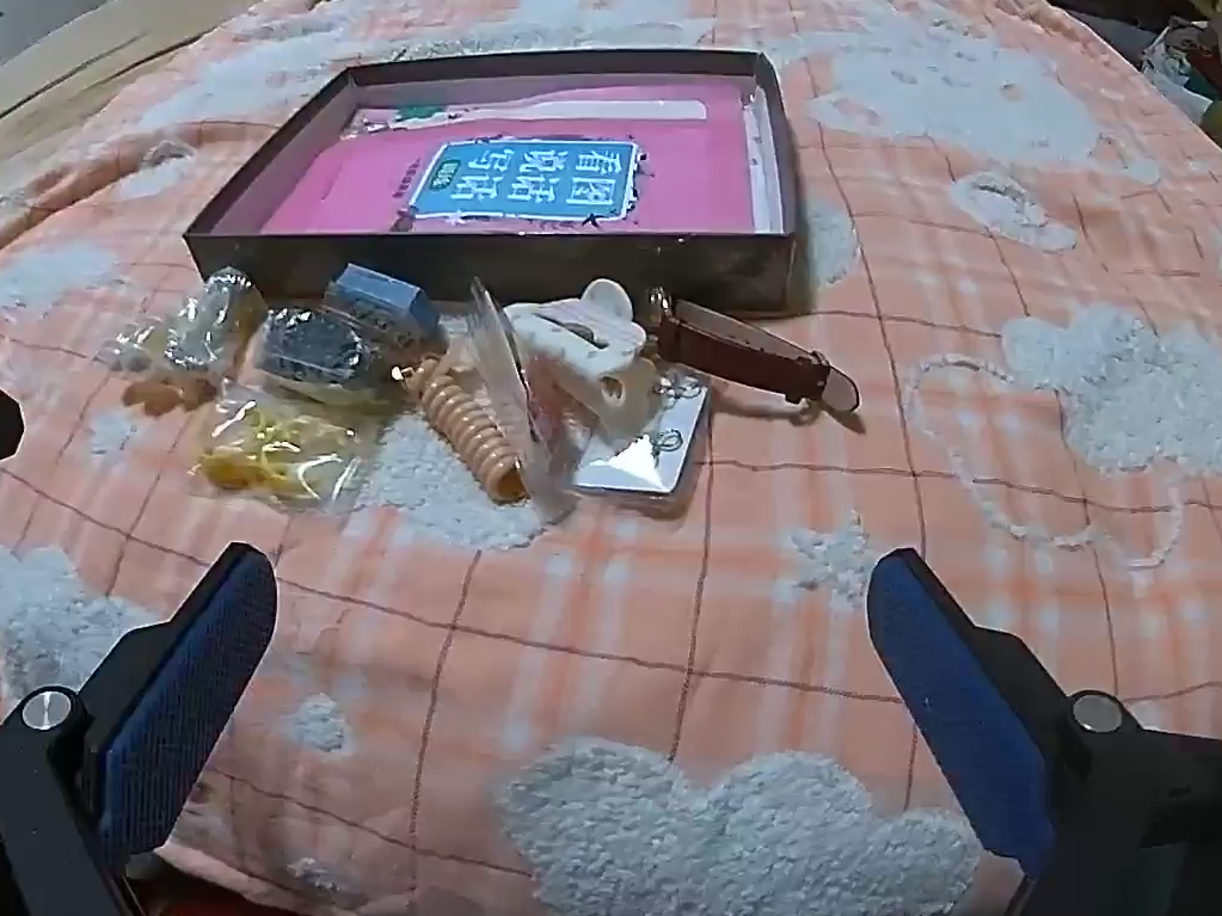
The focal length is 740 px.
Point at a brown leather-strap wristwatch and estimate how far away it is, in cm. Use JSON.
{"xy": [707, 340], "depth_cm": 27.6}
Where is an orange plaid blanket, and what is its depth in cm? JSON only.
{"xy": [614, 745], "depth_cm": 19.8}
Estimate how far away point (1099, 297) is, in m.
0.296
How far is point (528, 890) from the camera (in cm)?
18.6
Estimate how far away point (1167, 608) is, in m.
0.191
